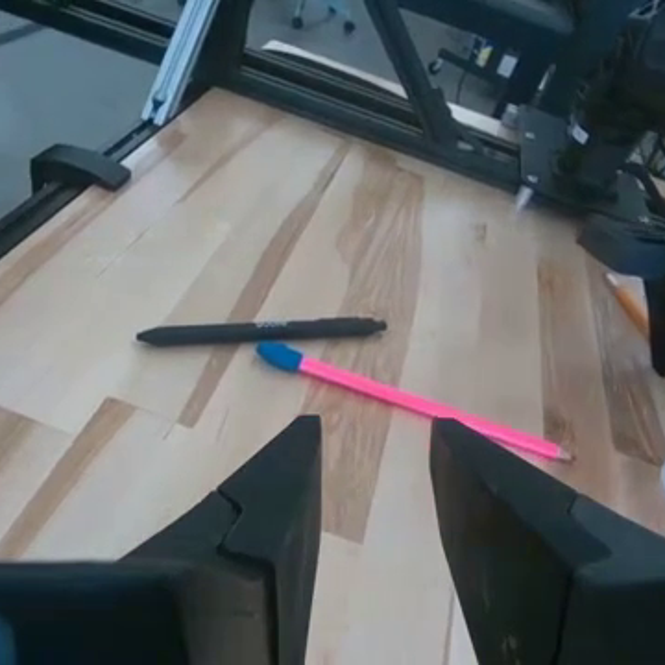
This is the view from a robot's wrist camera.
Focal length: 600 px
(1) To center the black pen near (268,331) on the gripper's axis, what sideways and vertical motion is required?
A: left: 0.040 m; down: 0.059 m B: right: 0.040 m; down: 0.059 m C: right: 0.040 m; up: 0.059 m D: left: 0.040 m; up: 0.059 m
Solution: A
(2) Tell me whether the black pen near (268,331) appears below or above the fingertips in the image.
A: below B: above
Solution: B
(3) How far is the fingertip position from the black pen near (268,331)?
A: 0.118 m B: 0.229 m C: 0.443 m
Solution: B
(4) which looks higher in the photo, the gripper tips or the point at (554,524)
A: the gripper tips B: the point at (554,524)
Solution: A
